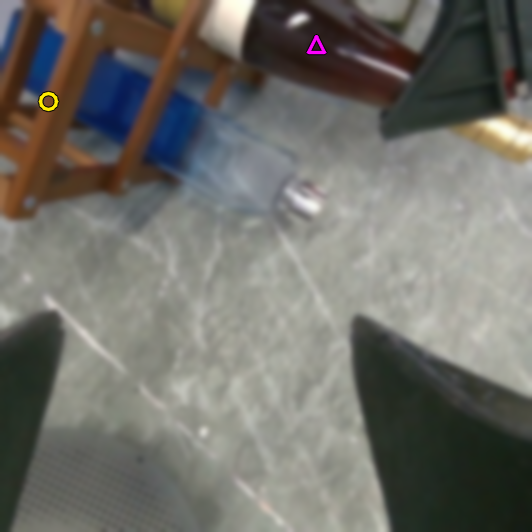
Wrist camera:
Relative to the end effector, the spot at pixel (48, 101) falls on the left.
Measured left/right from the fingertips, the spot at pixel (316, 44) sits 68 mm right.
